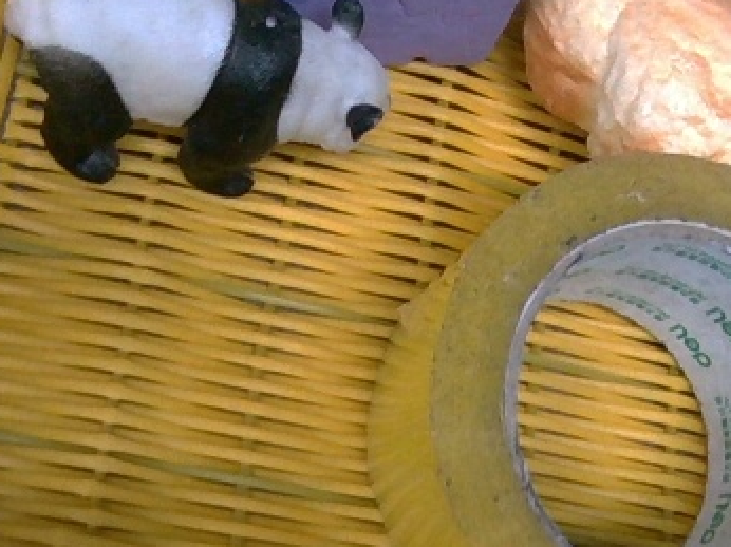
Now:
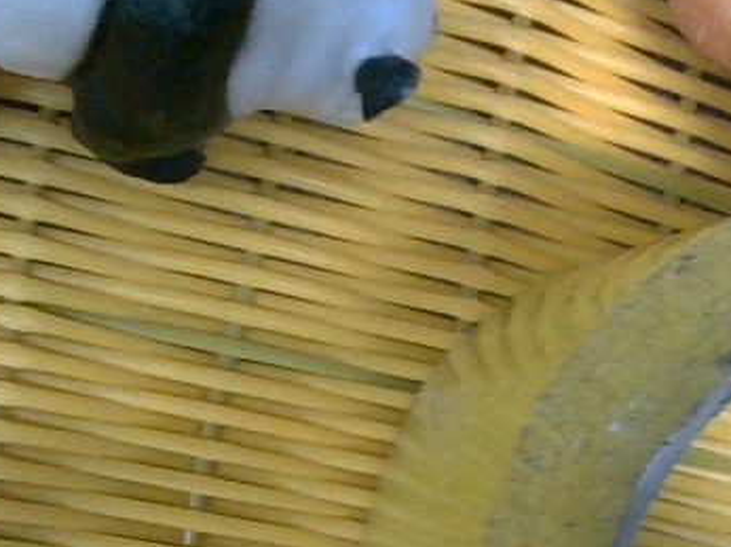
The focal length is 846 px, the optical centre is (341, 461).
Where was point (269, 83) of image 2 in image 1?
[300, 121]
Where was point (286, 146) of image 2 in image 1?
[301, 177]
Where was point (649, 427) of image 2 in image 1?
[524, 278]
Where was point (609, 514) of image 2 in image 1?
[506, 323]
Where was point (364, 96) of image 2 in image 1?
[352, 128]
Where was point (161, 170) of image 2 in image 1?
[228, 187]
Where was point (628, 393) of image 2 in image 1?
[511, 260]
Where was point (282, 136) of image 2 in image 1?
[298, 171]
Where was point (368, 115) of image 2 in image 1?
[355, 141]
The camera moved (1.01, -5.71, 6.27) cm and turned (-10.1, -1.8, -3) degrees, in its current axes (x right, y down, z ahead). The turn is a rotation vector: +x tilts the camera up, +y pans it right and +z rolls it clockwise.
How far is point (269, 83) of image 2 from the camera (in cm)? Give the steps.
Match in image 1: (300, 121)
Lens distortion: small
Without the rotation = (300, 121) rotated by (10.1, 1.8, 3) degrees = (348, -68)
Shift in y = -68 − 83 = -151 px
Pixels from centre = -68 − 461 = -529 px
Depth = (focal length × move down − pixels from centre × move ahead) ÷ shift = (846 × (-5.71) − (-529) × 6.27) ÷ (-151) = (-4830.66 − (-3316.83)) ÷ (-151) = -1513.83 ÷ (-151) = 10.0 cm
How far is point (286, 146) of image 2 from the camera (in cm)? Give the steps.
Match in image 1: (301, 177)
Lens distortion: small
Without the rotation = (301, 177) rotated by (10.1, 1.8, 3) degrees = (346, -2)
Shift in y = -2 − 146 = -148 px
Pixels from centre = -2 − 461 = -463 px
Depth = (focal length × move down − pixels from centre × move ahead) ÷ shift = (846 × (-5.71) − (-463) × 6.27) ÷ (-148) = (-4830.66 − (-2903.01)) ÷ (-148) = -1927.65 ÷ (-148) = 13.0 cm
